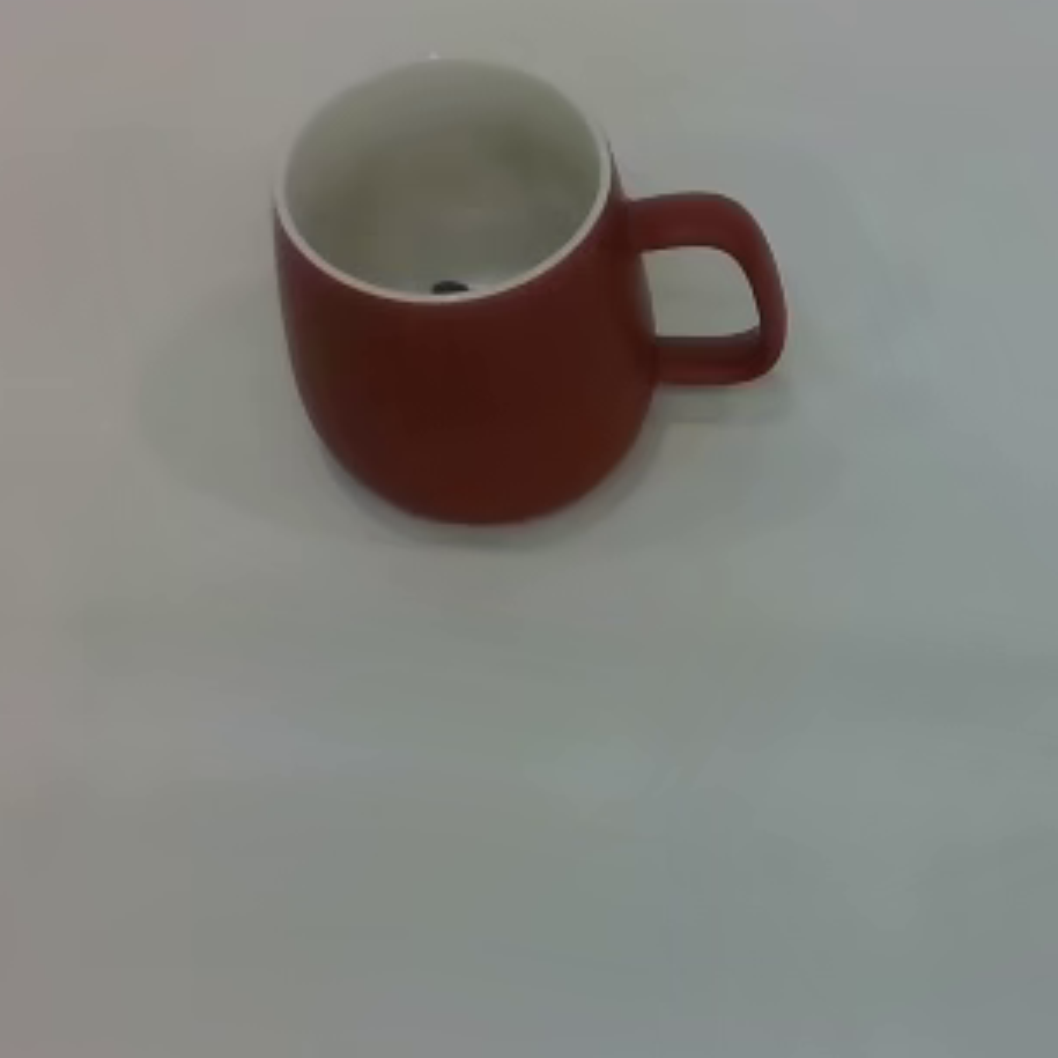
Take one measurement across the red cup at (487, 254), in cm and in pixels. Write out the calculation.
True size ≈ 11.0 cm
Opposite edges: (372, 80), (622, 456)
Size in pixels = √((622 − 372)² + (456 − 80)²) = 452 px
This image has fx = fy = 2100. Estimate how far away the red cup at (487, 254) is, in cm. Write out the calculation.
Depth = focal length × true size ÷ size in pixels = 2100 × 11.0 ÷ 452 = 51.1 cm
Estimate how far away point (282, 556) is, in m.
0.566
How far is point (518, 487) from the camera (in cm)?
55.1
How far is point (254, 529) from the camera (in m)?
0.571
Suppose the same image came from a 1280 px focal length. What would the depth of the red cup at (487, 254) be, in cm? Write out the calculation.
Depth = focal length × true size ÷ size in pixels = 1280 × 11.0 ÷ 452 = 31.2 cm
